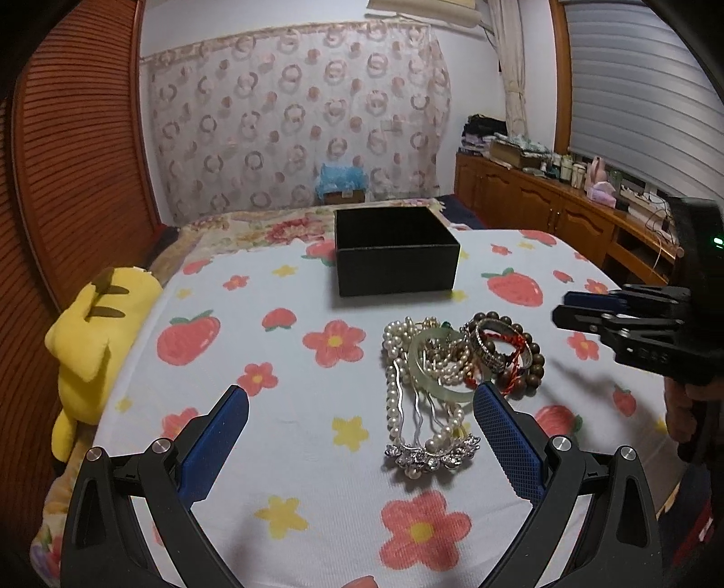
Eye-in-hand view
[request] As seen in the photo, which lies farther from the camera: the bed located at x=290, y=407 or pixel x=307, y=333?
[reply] pixel x=307, y=333
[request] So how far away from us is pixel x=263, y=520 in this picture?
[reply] ~4.9in
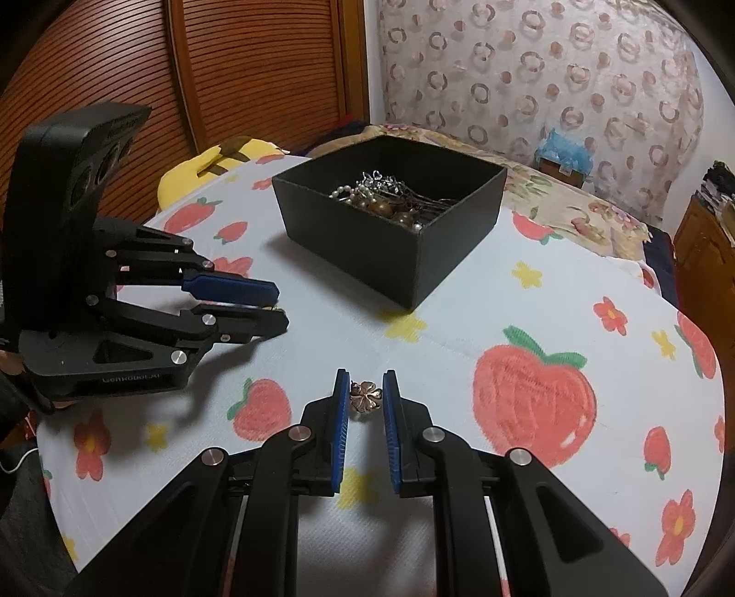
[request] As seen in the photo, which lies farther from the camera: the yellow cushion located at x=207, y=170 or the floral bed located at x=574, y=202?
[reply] the floral bed
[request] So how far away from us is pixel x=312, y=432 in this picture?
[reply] ~3.2in
